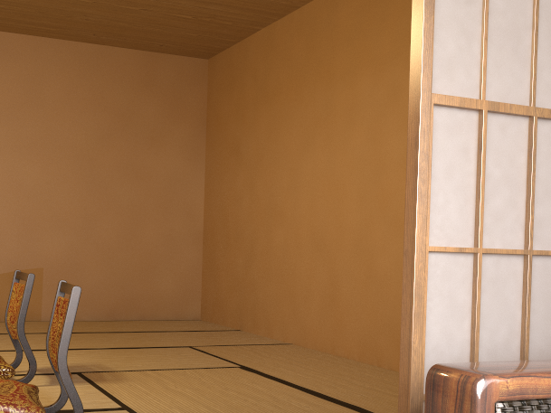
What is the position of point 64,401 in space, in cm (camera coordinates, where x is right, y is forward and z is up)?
(-85, 316, -78)

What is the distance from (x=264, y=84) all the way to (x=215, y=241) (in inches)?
63.1

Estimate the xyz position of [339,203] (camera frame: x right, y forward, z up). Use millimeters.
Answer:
(429, 5397, 16)

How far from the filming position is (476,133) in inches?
109

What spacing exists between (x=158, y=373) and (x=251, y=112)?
3.05 metres

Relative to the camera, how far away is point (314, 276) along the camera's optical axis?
18.6ft

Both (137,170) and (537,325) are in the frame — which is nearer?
(537,325)

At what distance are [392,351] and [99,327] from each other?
9.40 feet

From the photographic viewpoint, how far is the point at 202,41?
7108 millimetres

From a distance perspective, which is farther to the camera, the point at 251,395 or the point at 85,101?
the point at 85,101

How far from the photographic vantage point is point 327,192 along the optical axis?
18.2ft

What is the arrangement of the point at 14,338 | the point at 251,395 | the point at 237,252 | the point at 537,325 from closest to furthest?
the point at 537,325
the point at 251,395
the point at 14,338
the point at 237,252

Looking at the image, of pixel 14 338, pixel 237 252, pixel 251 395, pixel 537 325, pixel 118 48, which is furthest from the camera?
pixel 118 48

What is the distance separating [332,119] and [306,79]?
535mm

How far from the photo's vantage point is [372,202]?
16.5 ft

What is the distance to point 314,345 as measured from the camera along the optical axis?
5599mm

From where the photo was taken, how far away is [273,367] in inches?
184

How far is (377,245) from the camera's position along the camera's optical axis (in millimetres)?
4950

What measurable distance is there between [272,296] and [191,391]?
2.49 m

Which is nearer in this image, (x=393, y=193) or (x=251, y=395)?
(x=251, y=395)

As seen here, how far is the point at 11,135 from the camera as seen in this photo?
695cm

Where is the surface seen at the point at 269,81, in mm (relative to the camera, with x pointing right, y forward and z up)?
(-52, 6506, 995)

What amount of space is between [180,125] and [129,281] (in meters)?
1.55
